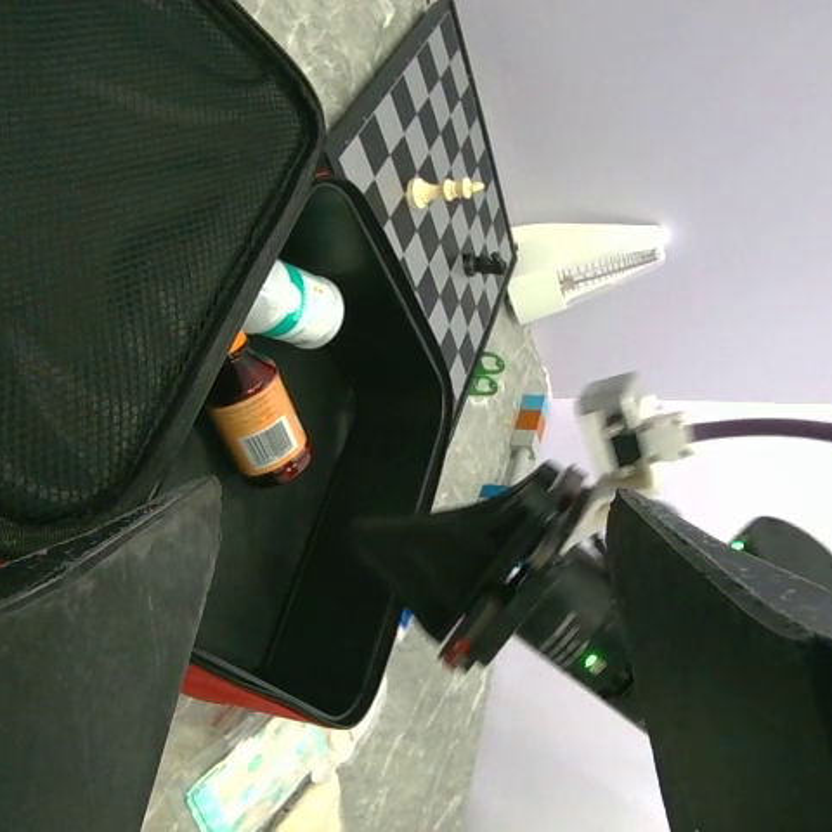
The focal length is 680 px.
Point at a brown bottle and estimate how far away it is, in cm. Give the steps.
Pixel: (252, 408)
Endpoints: (219, 429), (287, 395)
Apparent size = sqrt((287 - 219)**2 + (429 - 395)**2) = 76 px
Real size ~ 4.1 cm
Depth = focal length * real size / apparent size = 680 * 4.1 / 76 = 36.7 cm
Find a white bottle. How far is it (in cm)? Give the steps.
Pixel: (297, 311)
Endpoints: (286, 339), (313, 274)
Apparent size = sqrt((313 - 286)**2 + (339 - 274)**2) = 70 px
Real size ~ 4.2 cm
Depth = focal length * real size / apparent size = 680 * 4.2 / 70 = 40.8 cm
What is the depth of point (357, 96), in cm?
51.0
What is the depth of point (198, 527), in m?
0.135
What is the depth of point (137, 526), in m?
0.114
